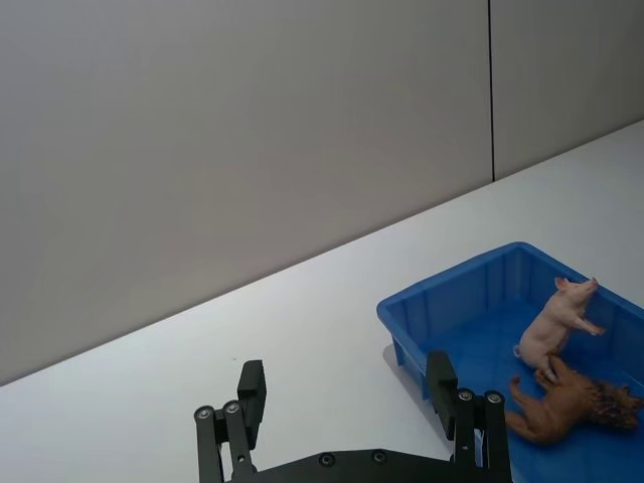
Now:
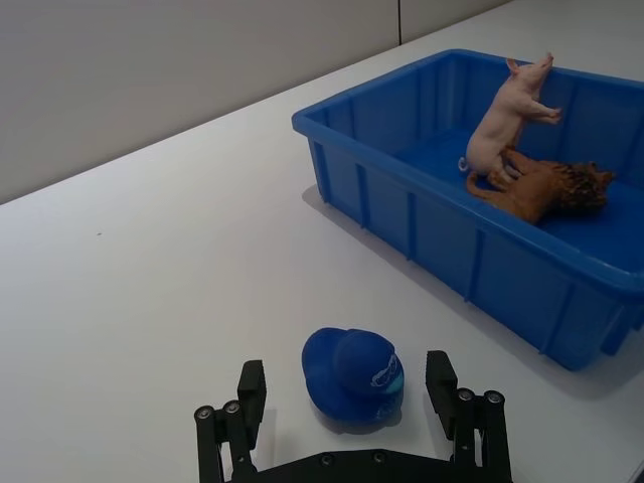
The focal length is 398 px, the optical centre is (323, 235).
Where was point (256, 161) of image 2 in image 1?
[352, 306]
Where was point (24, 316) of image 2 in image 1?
[185, 422]
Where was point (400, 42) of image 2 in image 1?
[494, 179]
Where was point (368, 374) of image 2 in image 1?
out of view
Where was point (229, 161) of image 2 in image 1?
[332, 303]
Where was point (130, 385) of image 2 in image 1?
out of view
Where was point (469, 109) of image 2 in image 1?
[533, 291]
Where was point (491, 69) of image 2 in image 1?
[549, 271]
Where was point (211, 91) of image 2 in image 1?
[324, 231]
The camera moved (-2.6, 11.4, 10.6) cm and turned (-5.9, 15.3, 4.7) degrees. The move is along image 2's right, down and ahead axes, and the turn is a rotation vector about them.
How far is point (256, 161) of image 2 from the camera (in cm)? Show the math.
Match in image 1: (352, 306)
Lens distortion: small
Corrected for the turn = (352, 306) rotated by (5.9, -15.3, -4.7) degrees = (249, 267)
Disparity in y = 267 - 161 = 106 px
Pixels from centre = 267 - 235 = 32 px
Depth = (focal length * move down - pixels from centre * move ahead) / disparity = (398 * 11.4 - 32 * 10.6) / 106 = (4537.2 - 339.2) / 106 = 4198 / 106 = 39.6 cm
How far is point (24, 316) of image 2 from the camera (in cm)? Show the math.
Match in image 1: (185, 422)
Lens distortion: small
Corrected for the turn = (185, 422) rotated by (5.9, -15.3, -4.7) degrees = (77, 411)
Disparity in y = 411 - 316 = 95 px
Pixels from centre = 411 - 235 = 176 px
Depth = (focal length * move down - pixels from centre * move ahead) / disparity = (398 * 11.4 - 176 * 10.6) / 95 = (4537.2 - 1865.6) / 95 = 2671.6 / 95 = 28.1 cm
